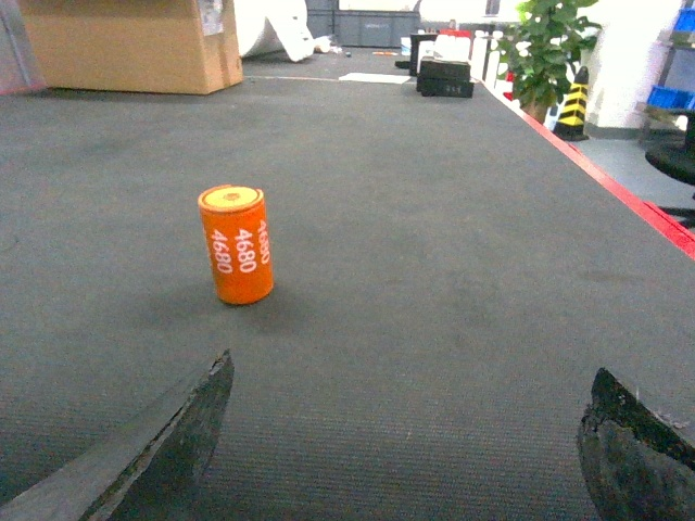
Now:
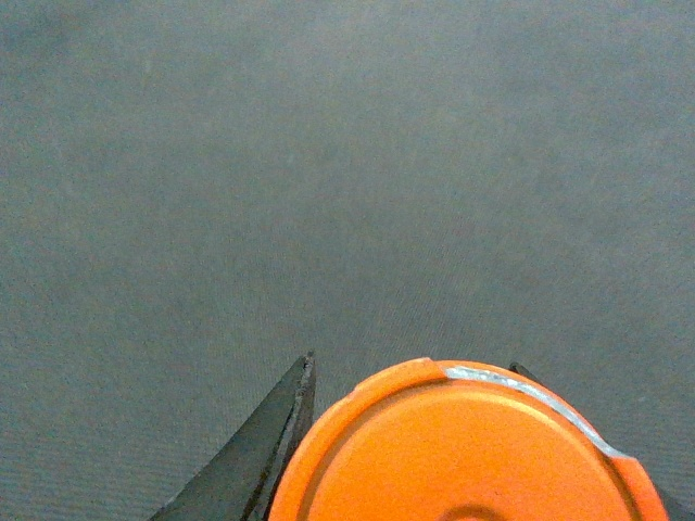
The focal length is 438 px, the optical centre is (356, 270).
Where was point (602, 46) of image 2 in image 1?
[450, 150]
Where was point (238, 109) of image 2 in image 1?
[214, 171]
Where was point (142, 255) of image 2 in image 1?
[146, 219]
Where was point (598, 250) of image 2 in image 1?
[409, 219]
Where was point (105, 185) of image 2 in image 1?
[128, 197]
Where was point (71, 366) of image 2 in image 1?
[100, 253]
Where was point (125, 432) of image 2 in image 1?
[126, 272]
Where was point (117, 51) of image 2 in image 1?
[144, 150]
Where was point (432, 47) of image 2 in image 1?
[343, 149]
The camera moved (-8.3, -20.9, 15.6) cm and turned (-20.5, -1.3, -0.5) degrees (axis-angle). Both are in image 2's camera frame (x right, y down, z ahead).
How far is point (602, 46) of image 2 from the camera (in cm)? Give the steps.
Match in image 1: (450, 150)
Lens distortion: small
Corrected for the turn = (450, 150) rotated by (20.5, 1.3, 0.5) degrees = (481, -46)
Disparity in x = 481 - 602 = -121 px
Pixels from centre = 481 - 356 = 125 px
Depth = (focal length * move right - pixels from centre * move ahead) / disparity = (438 * (-8.3) - 125 * 15.6) / (-121) = (-3635.4 - 1950) / (-121) = -5585.4 / (-121) = 46.2 cm
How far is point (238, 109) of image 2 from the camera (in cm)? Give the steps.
Match in image 1: (214, 171)
Lens distortion: small
Corrected for the turn = (214, 171) rotated by (20.5, 1.3, 0.5) degrees = (204, -17)
Disparity in y = -17 - 109 = -126 px
Pixels from centre = -17 - 270 = -287 px
Depth = (focal length * move down - pixels from centre * move ahead) / disparity = (438 * (-20.9) - (-287) * 15.6) / (-126) = (-9154.2 - (-4477.2)) / (-126) = -4677 / (-126) = 37.1 cm
